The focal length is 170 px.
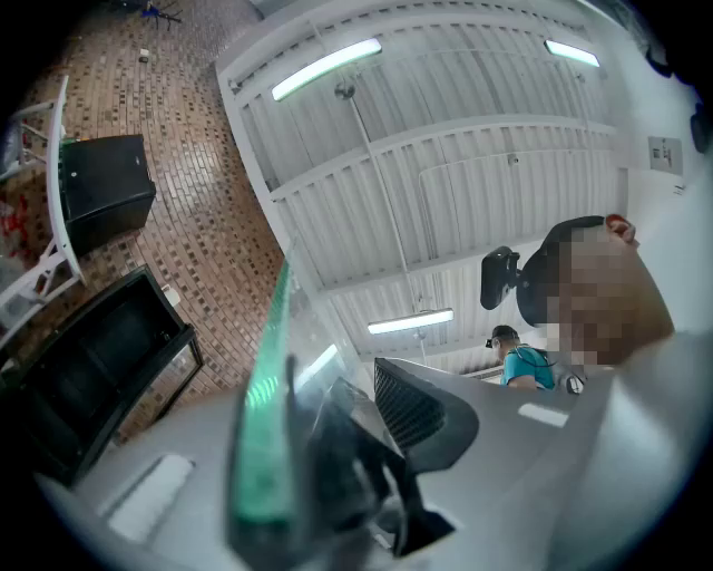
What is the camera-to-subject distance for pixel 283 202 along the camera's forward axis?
203.4cm

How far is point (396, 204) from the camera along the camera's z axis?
5.920 feet

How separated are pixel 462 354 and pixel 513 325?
1.023m

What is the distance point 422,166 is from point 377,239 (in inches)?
39.00

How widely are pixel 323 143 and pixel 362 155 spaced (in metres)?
0.546

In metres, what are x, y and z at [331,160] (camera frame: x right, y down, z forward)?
(-0.294, -1.317, 1.578)

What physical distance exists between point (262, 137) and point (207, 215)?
148.4 centimetres

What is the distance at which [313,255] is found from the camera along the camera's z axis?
2.331 m

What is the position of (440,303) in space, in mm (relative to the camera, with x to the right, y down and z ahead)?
(1193, 326, 2293)

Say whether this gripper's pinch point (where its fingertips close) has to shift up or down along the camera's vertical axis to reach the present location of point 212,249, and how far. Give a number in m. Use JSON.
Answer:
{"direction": "up", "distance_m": 0.311}

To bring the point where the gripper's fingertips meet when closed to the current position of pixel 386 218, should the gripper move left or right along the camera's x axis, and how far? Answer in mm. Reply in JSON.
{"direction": "right", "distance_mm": 317}

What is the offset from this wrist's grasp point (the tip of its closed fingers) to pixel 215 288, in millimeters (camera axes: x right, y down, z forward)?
(-1105, -1, 953)

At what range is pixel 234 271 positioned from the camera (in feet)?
4.107

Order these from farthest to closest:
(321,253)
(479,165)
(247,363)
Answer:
(321,253)
(479,165)
(247,363)

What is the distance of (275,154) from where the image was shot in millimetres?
1737

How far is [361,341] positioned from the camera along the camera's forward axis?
297.6 cm

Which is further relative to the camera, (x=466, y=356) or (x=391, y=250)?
(x=466, y=356)

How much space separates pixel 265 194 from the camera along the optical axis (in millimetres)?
1743

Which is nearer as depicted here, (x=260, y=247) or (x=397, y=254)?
(x=260, y=247)

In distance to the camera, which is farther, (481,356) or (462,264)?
(481,356)

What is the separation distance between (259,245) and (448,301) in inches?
98.73

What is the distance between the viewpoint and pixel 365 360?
306.6 centimetres

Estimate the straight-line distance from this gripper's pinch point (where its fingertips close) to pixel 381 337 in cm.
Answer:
289.7

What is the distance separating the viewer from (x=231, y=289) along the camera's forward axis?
119.2 centimetres

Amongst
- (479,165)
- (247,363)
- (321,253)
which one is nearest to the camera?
(247,363)

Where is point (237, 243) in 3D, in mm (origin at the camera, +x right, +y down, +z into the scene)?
(-1099, -345, 1321)

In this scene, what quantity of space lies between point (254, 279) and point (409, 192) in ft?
6.065
